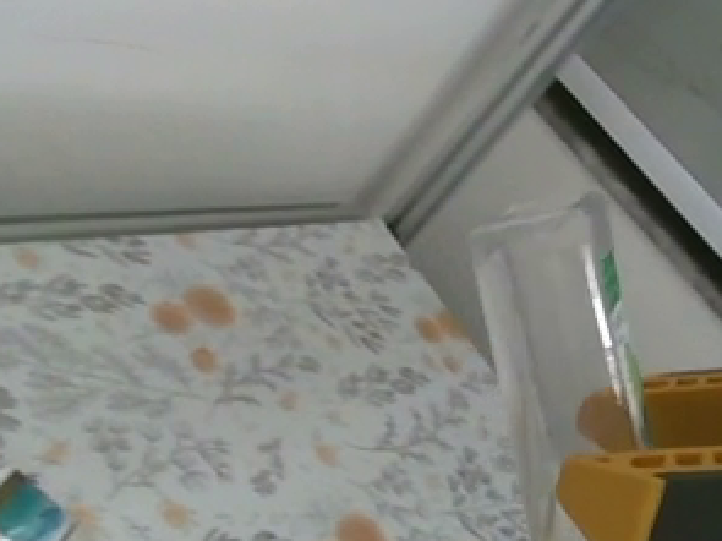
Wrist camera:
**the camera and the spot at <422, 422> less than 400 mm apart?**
No

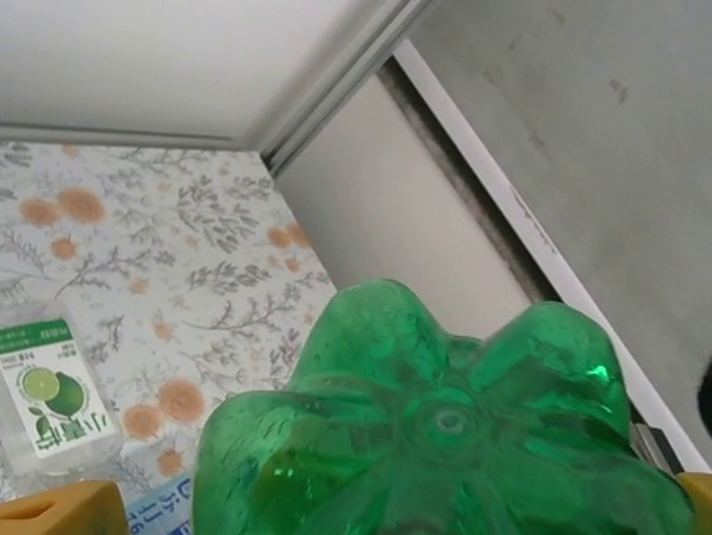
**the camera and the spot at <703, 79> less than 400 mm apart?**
No

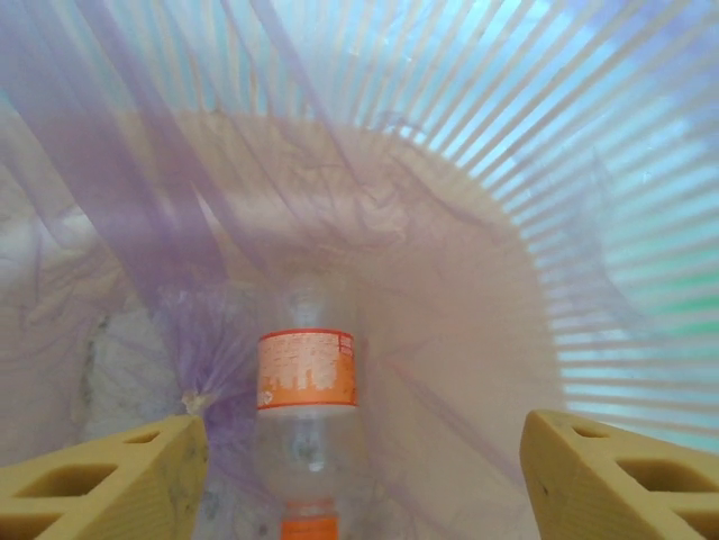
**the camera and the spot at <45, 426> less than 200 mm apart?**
No

